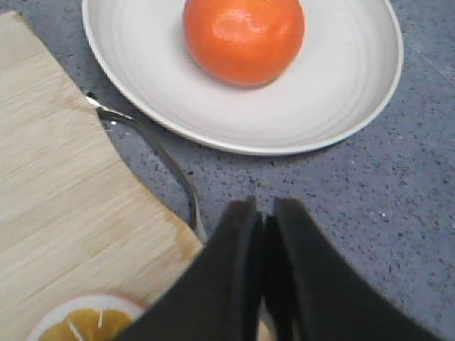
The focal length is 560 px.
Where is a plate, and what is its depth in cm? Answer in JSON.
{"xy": [339, 83], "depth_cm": 36.1}
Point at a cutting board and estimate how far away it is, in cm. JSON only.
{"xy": [25, 217], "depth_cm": 25.3}
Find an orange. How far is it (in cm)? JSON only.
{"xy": [243, 13], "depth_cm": 30.4}
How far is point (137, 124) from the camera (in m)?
0.307
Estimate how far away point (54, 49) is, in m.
0.329
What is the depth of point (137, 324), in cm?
7.2
